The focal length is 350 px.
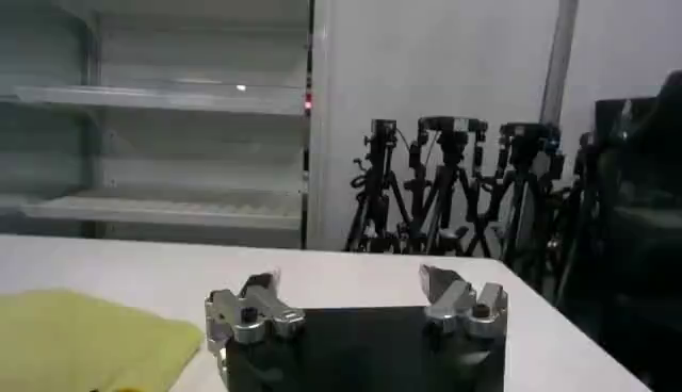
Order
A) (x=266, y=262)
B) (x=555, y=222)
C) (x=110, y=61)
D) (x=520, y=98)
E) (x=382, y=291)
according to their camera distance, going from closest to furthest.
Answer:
(x=382, y=291) < (x=266, y=262) < (x=555, y=222) < (x=110, y=61) < (x=520, y=98)

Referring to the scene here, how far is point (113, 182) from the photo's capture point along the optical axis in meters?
1.477

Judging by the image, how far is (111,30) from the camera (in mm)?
1400

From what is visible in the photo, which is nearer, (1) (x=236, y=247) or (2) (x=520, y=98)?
(1) (x=236, y=247)

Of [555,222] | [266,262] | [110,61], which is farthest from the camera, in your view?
[110,61]

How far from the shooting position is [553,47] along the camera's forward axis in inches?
63.19

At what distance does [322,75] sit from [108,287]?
120.4 centimetres

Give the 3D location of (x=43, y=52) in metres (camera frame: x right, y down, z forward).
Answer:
(-1.039, -0.516, 1.203)

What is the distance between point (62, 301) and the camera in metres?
0.453

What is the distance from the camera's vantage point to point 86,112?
1395mm

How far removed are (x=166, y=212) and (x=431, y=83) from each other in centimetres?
122.5

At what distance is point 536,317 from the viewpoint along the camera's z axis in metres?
0.485

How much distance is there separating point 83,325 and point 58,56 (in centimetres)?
131.8

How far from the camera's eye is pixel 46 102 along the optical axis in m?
1.103

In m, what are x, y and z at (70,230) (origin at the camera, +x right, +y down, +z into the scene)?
(-1.065, 0.108, 1.354)

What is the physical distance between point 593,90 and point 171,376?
1.994 meters

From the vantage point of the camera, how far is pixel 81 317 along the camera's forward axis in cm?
42.1

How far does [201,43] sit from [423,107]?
3.235 feet

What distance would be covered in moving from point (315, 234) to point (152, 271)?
42.84 inches

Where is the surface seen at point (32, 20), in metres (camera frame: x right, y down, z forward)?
(-1.032, -0.600, 1.157)

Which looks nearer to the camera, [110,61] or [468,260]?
[468,260]

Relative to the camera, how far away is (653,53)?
161.8 centimetres

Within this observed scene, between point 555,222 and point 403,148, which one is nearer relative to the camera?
point 555,222
